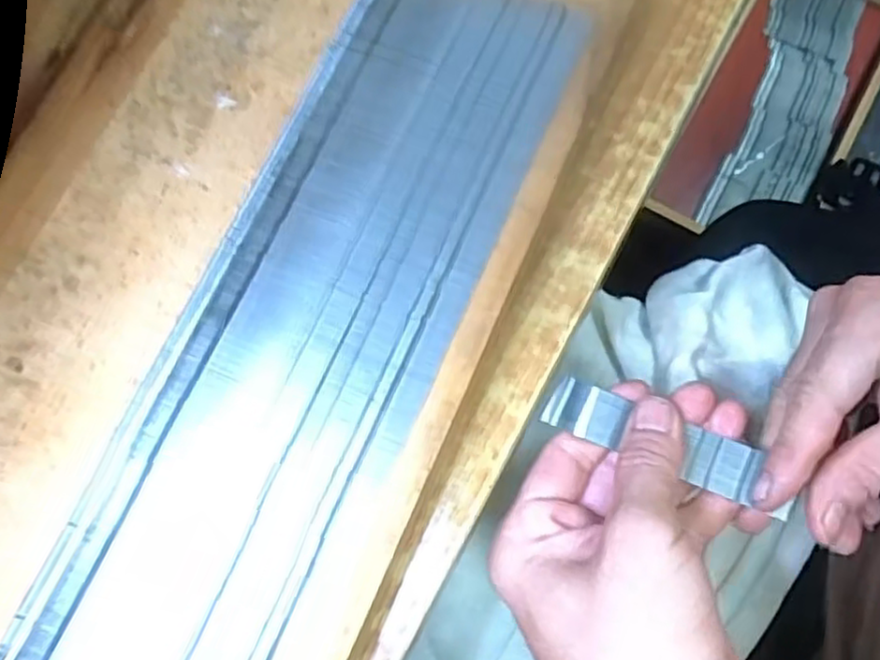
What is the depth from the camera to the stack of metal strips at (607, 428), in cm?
28.8
